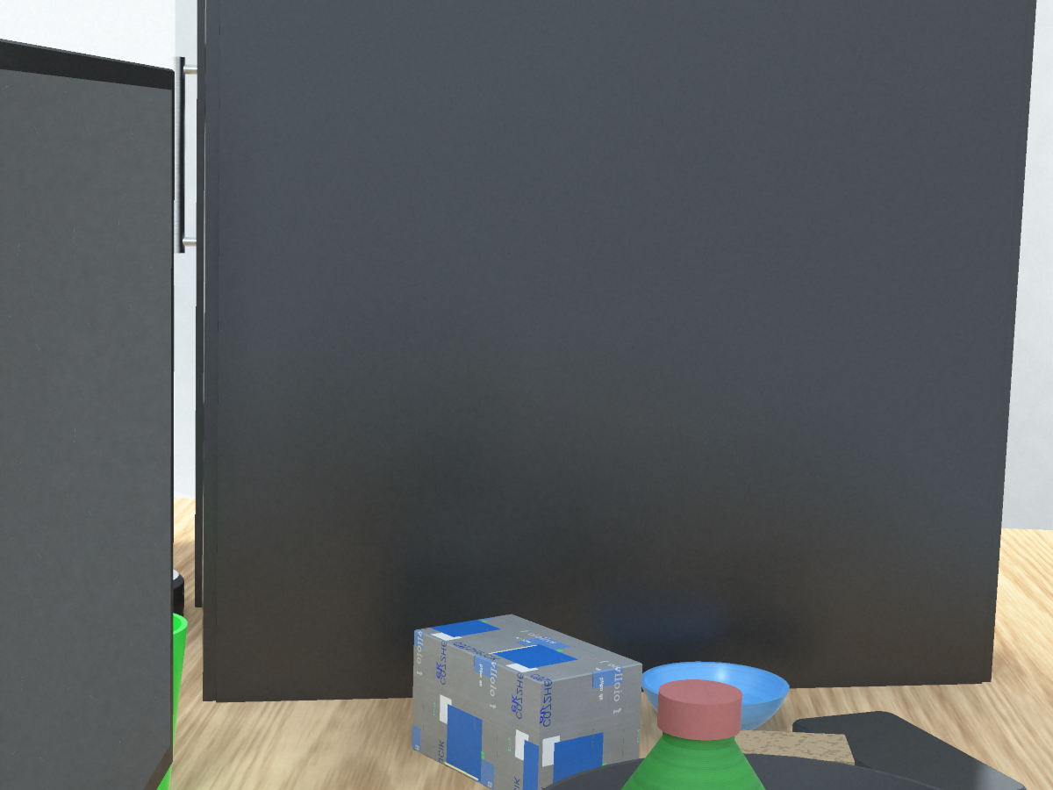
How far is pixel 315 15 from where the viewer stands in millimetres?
1116

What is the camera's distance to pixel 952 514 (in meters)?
1.235

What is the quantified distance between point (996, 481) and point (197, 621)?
1.904 ft

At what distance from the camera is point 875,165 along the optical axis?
119.0 cm

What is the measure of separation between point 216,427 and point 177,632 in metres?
0.218

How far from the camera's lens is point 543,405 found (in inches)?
46.26

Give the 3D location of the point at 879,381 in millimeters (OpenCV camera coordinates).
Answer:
(232, -9, 1212)

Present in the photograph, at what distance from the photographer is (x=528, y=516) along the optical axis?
3.884 ft

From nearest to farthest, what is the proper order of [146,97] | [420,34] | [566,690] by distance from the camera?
1. [146,97]
2. [566,690]
3. [420,34]

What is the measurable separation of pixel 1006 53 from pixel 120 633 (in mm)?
739

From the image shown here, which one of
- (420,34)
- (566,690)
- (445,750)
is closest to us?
(566,690)

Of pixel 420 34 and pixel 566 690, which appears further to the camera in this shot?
pixel 420 34

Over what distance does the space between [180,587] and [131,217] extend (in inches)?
26.10

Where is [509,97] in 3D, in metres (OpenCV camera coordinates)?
(-0.011, -0.184, 1.143)

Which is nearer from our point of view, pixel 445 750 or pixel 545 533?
pixel 445 750

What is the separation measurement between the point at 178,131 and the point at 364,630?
56.1 centimetres

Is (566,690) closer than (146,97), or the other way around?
(146,97)

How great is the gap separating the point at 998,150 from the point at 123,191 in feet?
2.258

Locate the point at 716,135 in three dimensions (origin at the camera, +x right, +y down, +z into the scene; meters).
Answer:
(0.121, -0.165, 1.169)

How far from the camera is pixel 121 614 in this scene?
718 mm

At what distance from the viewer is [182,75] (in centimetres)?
154.5

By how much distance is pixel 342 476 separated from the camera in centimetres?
115.9

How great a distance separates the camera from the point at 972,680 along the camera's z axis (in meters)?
1.255
